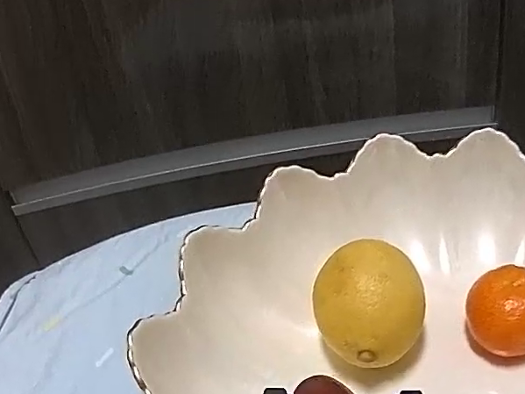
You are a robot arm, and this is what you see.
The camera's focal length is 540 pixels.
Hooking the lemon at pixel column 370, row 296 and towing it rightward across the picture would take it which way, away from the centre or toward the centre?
Away from the centre
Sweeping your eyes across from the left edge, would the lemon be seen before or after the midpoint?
After
